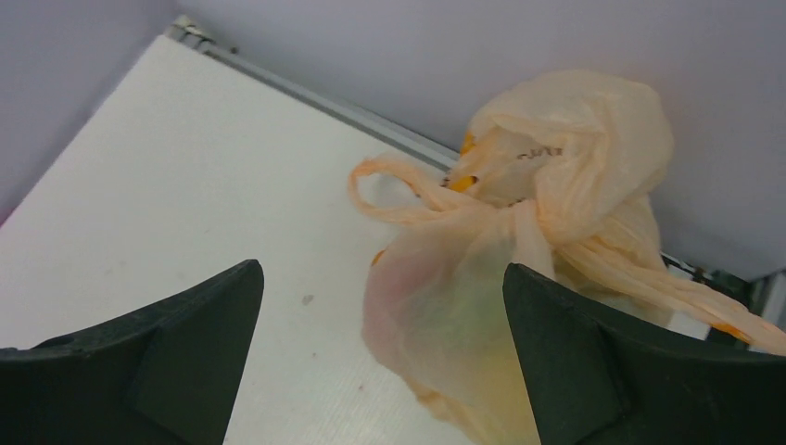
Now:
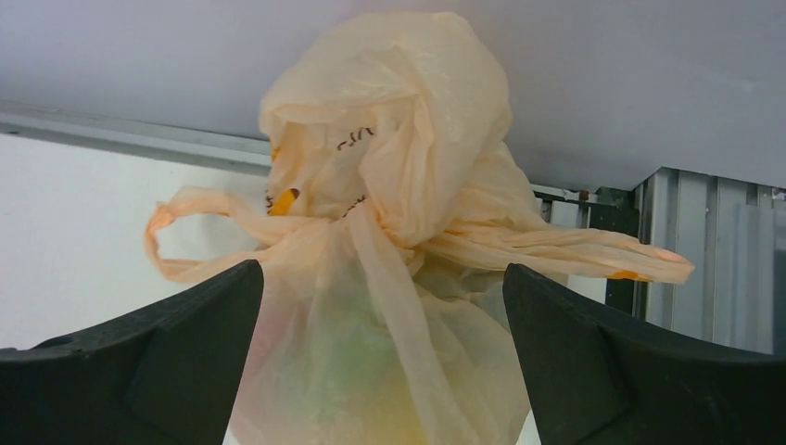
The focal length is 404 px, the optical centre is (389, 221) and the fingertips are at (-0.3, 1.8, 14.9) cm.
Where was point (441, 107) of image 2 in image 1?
[622, 146]
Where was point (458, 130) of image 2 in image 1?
[628, 165]
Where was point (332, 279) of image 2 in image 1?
[483, 249]
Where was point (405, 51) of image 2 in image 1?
[607, 102]
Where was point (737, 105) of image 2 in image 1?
out of view
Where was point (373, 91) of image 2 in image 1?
[574, 122]
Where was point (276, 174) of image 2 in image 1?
[461, 163]
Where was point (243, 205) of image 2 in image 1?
[427, 178]
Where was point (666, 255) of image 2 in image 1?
[770, 328]
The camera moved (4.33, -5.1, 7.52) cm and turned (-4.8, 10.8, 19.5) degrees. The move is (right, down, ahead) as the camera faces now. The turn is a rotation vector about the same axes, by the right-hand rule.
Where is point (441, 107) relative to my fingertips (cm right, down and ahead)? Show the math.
Match in image 1: (622, 146)
Lens distortion: small
With the camera's turn undone = (622, 146) rotated by (4.8, -10.8, -19.5) degrees = (495, 60)
Parallax in x = 495 - 441 = 54 px
Pixels from centre = 495 - 389 = 106 px
Depth = (focal length * move right - pixels from centre * move ahead) / parallax = (404 * 4.33 - 106 * 7.52) / 54 = (1749.32 - 797.12) / 54 = 952.2 / 54 = 17.6 cm
Right of the camera = (x - centre x) * depth / focal length = (441 - 389) * 17.6 / 404 = 2.3 cm
Down from the camera = (y - centre y) * depth / focal length = (107 - 221) * 17.6 / 404 = -5.0 cm
Offset = (right, down, depth) - fingertips = (2.3, -5.0, 17.6) - (-0.3, 1.8, 14.9) = (2.6, -6.8, 2.7) cm
If I closed now, would that point be between the fingertips? no
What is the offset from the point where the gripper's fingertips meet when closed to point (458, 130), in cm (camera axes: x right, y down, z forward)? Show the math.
Match in image 1: (628, 165)
Lens distortion: small
With the camera's turn undone = (628, 165) rotated by (4.8, -10.8, -19.5) degrees = (505, 76)
Parallax in y = 76 - 130 = -54 px
Pixels from centre = 76 - 221 = -145 px
Depth = (focal length * move down - pixels from centre * move ahead) / parallax = (404 * (-5.1) - (-145) * 7.52) / (-54) = (-2060.4 - (-1090.4)) / (-54) = -970 / (-54) = 18.0 cm
Right of the camera = (x - centre x) * depth / focal length = (458 - 389) * 18.0 / 404 = 3.1 cm
Down from the camera = (y - centre y) * depth / focal length = (130 - 221) * 18.0 / 404 = -4.1 cm
Offset = (right, down, depth) - fingertips = (3.1, -4.1, 18.0) - (-0.3, 1.8, 14.9) = (3.4, -5.9, 3.1) cm
If I closed now, would that point be between the fingertips? no
